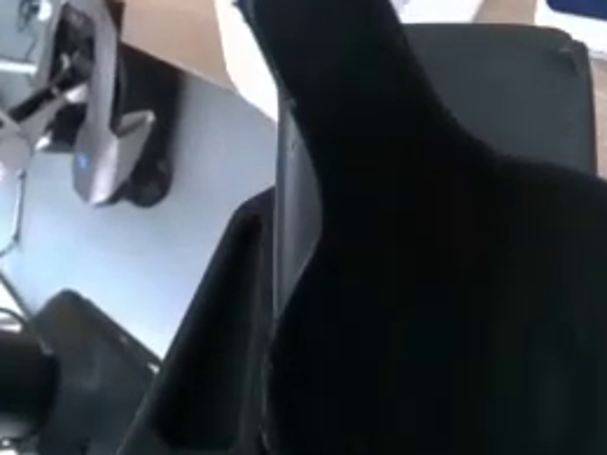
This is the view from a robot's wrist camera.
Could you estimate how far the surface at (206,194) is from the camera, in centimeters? around 207.8 centimeters
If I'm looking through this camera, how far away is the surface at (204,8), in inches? around 29.3 inches
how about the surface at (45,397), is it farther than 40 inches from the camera nope
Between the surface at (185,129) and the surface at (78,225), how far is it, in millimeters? around 786 millimeters
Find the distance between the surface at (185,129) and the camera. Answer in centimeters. around 216.2 centimeters
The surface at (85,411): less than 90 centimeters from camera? yep
